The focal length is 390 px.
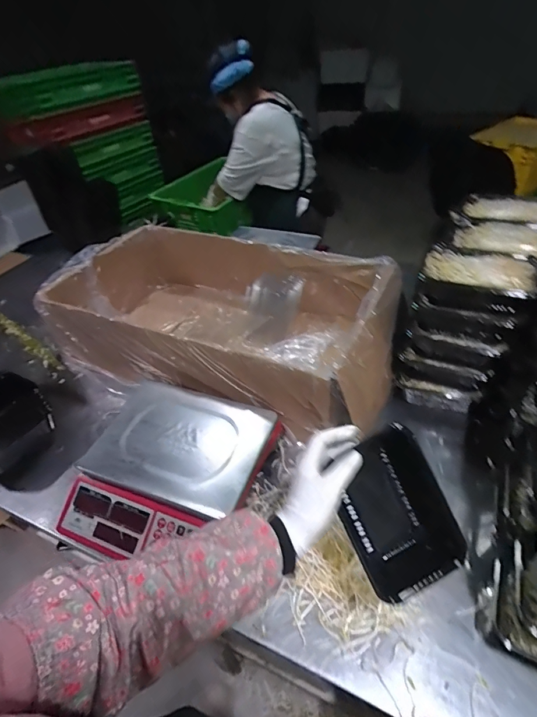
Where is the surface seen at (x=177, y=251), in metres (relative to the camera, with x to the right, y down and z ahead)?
(-0.275, -0.325, 1.172)

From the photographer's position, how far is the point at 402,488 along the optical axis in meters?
0.51

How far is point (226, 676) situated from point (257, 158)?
5.840 ft

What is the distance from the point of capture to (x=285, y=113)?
4.810 ft

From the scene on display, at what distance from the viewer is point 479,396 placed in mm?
760

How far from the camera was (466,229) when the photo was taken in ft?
2.49

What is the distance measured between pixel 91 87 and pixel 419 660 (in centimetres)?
218.0

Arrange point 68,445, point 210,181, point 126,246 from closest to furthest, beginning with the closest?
point 68,445
point 126,246
point 210,181

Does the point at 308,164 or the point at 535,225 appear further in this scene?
the point at 308,164

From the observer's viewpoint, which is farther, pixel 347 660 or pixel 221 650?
pixel 221 650

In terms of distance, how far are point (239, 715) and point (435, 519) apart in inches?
40.81

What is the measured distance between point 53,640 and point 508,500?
575 mm

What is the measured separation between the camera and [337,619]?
555 millimetres

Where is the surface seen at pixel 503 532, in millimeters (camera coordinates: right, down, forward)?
(348, 258, 571)

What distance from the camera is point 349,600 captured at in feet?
1.85

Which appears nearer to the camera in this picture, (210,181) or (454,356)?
(454,356)

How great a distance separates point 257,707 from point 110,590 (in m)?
1.08

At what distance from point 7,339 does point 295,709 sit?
1327mm

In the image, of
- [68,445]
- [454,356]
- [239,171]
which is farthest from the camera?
[239,171]

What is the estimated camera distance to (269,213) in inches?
66.08

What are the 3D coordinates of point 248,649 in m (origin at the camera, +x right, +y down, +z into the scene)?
(-0.056, 0.804, 1.065)

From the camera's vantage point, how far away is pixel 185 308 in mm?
1194

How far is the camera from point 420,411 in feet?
2.76
